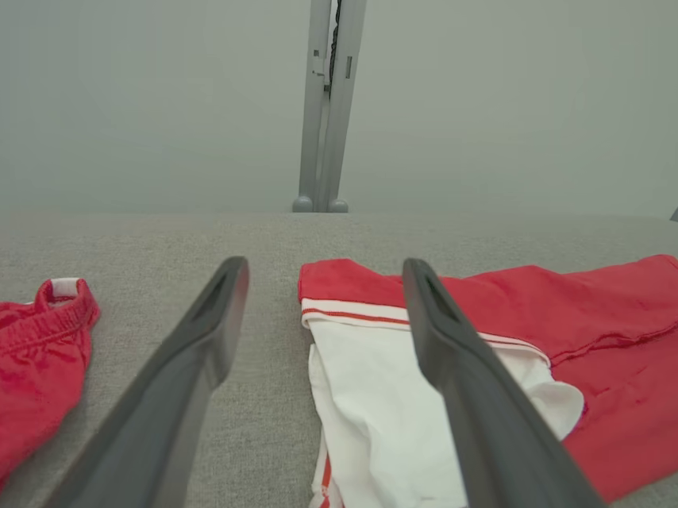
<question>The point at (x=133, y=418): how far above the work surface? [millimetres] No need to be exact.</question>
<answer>140 millimetres.</answer>
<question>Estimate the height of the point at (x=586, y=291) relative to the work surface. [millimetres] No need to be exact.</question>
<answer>22 millimetres.</answer>
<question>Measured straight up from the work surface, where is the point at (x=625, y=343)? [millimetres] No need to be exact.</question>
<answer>0 millimetres.</answer>
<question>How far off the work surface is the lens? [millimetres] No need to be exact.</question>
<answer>196 millimetres.</answer>
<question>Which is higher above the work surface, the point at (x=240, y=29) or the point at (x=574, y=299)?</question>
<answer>The point at (x=240, y=29).</answer>
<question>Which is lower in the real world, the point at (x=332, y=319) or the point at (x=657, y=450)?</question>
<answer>The point at (x=657, y=450).</answer>
